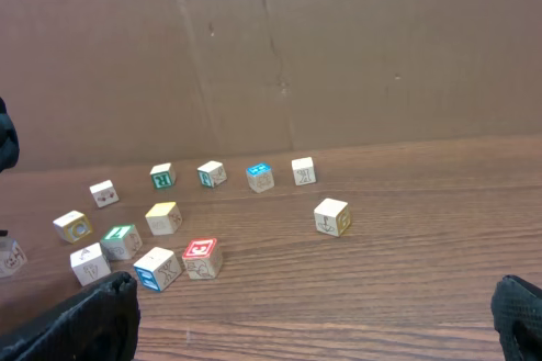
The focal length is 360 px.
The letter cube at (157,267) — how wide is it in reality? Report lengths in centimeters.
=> About 4.1 centimeters across.
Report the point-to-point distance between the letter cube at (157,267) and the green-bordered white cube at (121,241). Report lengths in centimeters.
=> They're about 9.0 centimeters apart.
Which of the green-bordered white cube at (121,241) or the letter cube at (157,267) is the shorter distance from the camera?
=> Looks like the letter cube.
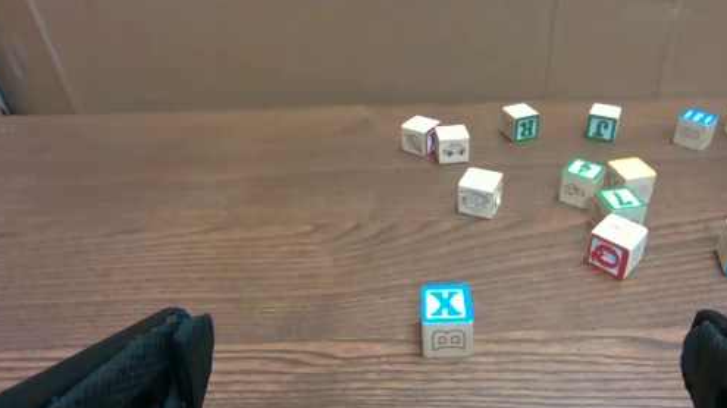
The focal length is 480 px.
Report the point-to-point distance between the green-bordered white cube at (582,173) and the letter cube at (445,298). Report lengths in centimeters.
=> They're about 18.2 centimeters apart.
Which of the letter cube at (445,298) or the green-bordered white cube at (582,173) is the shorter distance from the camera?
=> Looks like the letter cube.
